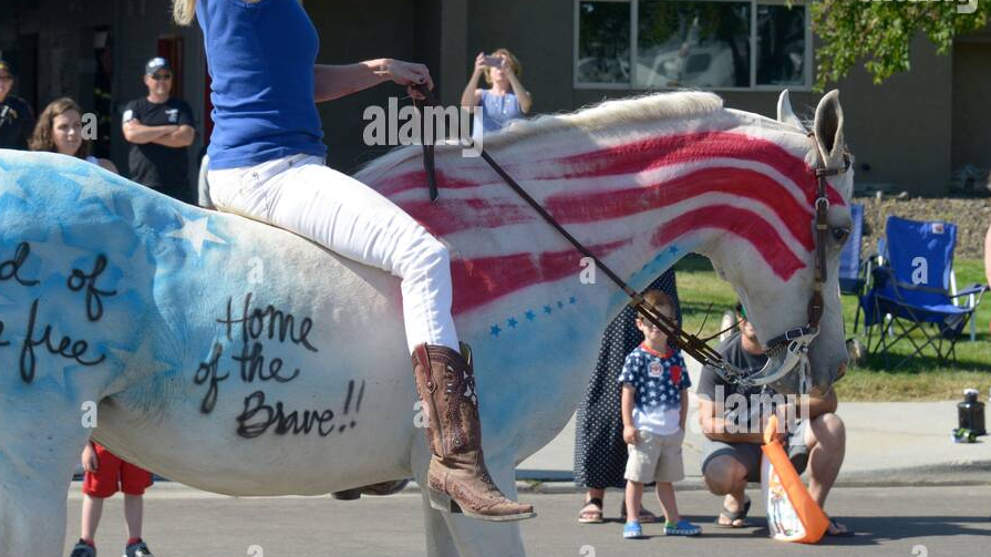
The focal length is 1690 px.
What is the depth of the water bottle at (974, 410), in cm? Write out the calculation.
Opposite edges: (969, 388), (972, 438)
True size ≈ 36.2 cm
Size in the image = √((972 − 969)² + (438 − 388)²) = 50 px
Depth = focal length × true size / size in the image = 1690 × 36.2 / 50 = 1223.6 cm
